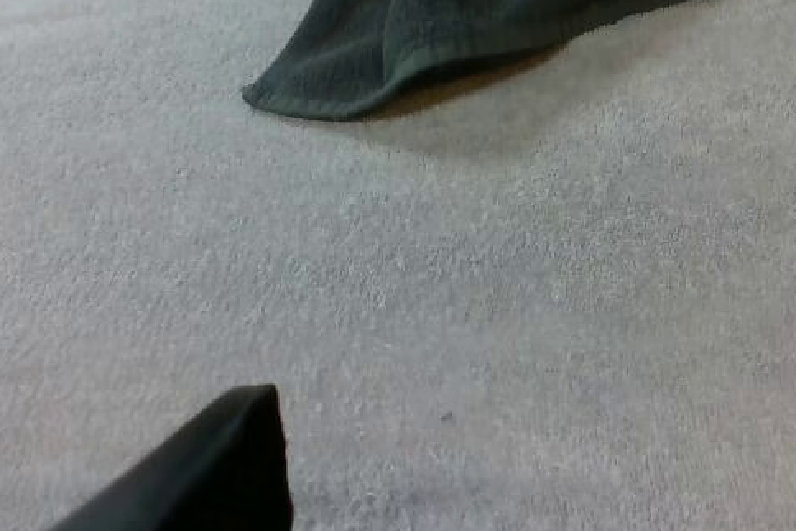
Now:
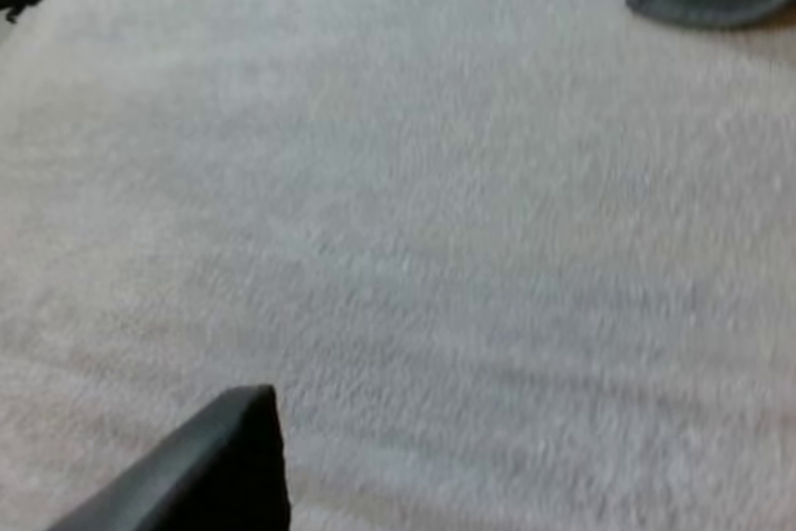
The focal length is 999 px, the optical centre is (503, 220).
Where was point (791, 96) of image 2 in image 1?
[410, 177]
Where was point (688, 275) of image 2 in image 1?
[313, 362]
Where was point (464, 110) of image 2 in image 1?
[66, 216]
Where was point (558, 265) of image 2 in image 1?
[172, 370]
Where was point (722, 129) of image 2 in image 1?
[344, 213]
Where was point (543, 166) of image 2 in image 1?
[156, 267]
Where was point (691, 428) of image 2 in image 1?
[319, 524]
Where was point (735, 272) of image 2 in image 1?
[361, 352]
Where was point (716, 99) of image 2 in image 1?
[337, 185]
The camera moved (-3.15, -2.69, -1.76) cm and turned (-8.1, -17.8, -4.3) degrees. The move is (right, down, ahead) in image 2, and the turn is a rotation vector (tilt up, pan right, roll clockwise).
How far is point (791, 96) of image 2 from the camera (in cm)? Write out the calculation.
Match in image 1: (410, 177)
Lens distortion: small
Without the rotation = (410, 177) rotated by (8.1, 17.8, 4.3) degrees = (735, 35)
Disparity in y = 35 − 96 = -61 px
Pixels from centre = 35 − 220 = -185 px
Depth = (focal length × move down − pixels from centre × move ahead) / disparity = (999 × (-2.69) − (-185) × (-1.76)) / (-61) = (-2687.31 − 325.6) / (-61) = -3012.91 / (-61) = 49.4 cm
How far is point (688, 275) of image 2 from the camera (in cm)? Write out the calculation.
Match in image 1: (313, 362)
Lens distortion: small
Without the rotation = (313, 362) rotated by (8.1, 17.8, 4.3) degrees = (622, 215)
Disparity in x = 622 − 688 = -66 px
Pixels from centre = 622 − 503 = 119 px
Depth = (focal length × move right − pixels from centre × move ahead) / disparity = (999 × (-3.15) − 119 × (-1.76)) / (-66) = (-3146.85 − (-209.44)) / (-66) = -2937.41 / (-66) = 44.5 cm
